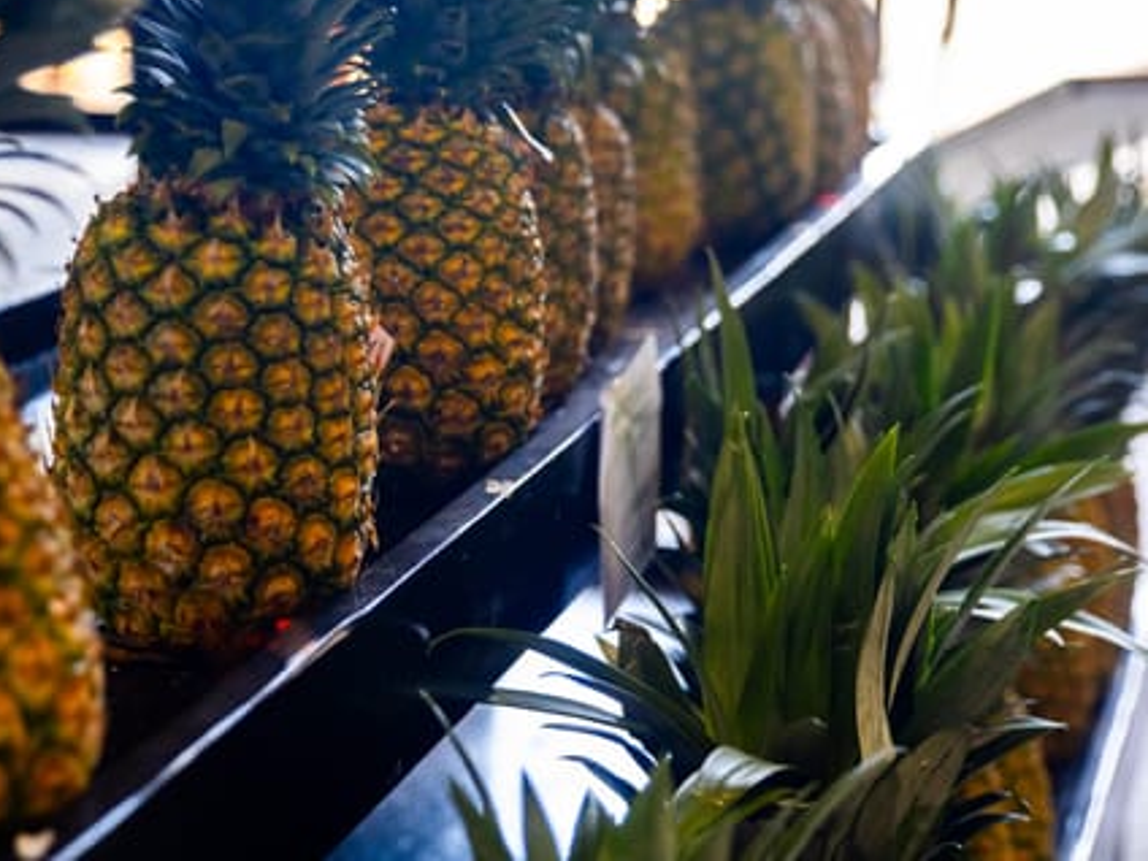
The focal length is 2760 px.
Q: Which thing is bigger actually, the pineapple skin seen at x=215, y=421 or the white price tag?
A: The pineapple skin
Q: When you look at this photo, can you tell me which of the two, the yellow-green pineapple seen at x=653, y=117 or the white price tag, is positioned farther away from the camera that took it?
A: The yellow-green pineapple
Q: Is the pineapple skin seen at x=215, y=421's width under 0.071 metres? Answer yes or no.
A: No
